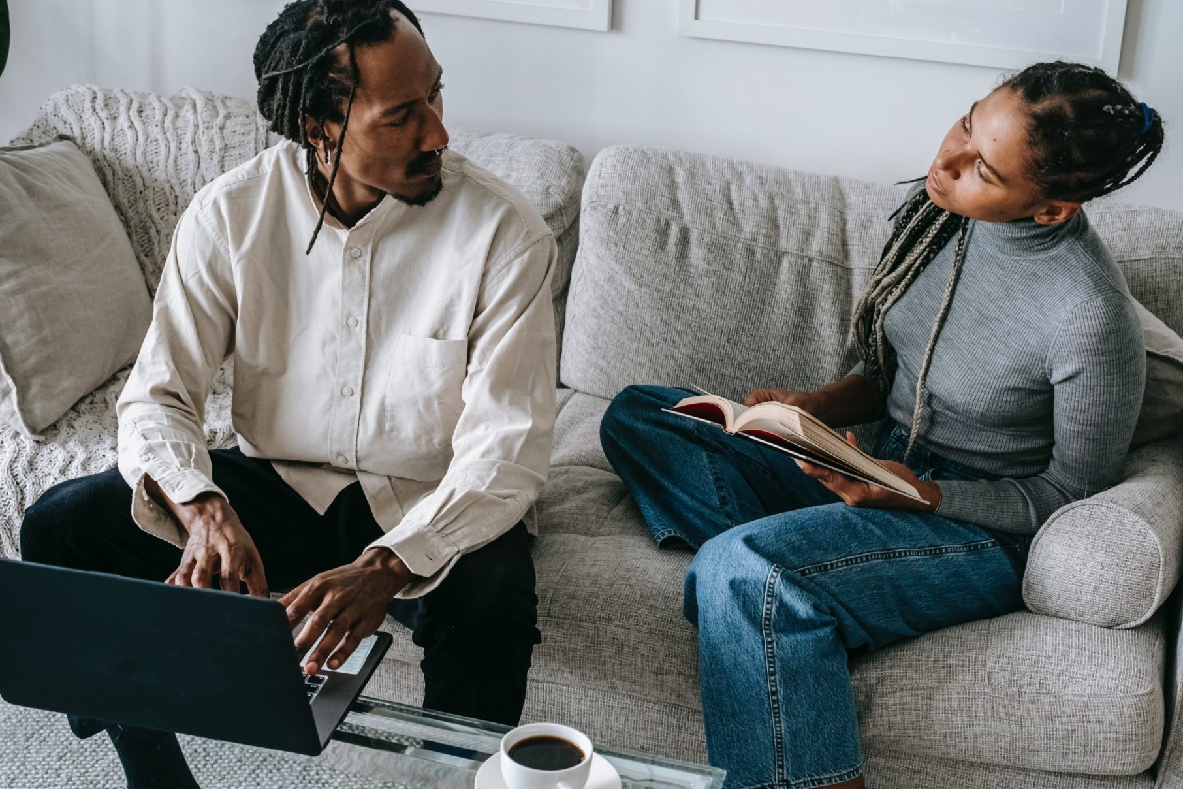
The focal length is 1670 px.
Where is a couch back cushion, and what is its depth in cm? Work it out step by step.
Position in the image: (236, 132)
Edges: (13, 142), (576, 189)
Size in pixels = √((576 - 13)² + (189 - 142)²) = 565 px
Actual size ≈ 84.4 cm
Depth = focal length · actual size / size in pixels = 1670 · 84.4 / 565 = 249.5 cm
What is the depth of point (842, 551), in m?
1.872
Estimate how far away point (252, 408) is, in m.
1.994
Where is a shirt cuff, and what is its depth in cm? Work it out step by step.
Position in the image: (161, 513)
Edges: (132, 515), (225, 497)
Size in pixels = √((225 - 132)² + (515 - 497)²) = 95 px
Actual size ≈ 10.5 cm
Depth = focal length · actual size / size in pixels = 1670 · 10.5 / 95 = 184.6 cm
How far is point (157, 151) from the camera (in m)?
2.485
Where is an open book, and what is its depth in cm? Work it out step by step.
Position in the image: (794, 437)
Edges: (678, 401), (926, 503)
Size in pixels = √((926 - 678)² + (503 - 401)²) = 268 px
Actual size ≈ 29.5 cm
Depth = focal length · actual size / size in pixels = 1670 · 29.5 / 268 = 183.8 cm
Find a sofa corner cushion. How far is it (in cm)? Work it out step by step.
Position in the image: (1019, 695)
Edges: (855, 692), (1163, 699)
Size in pixels = √((1163 - 855)² + (699 - 692)²) = 308 px
Actual size ≈ 33.8 cm
Depth = focal length · actual size / size in pixels = 1670 · 33.8 / 308 = 183.3 cm
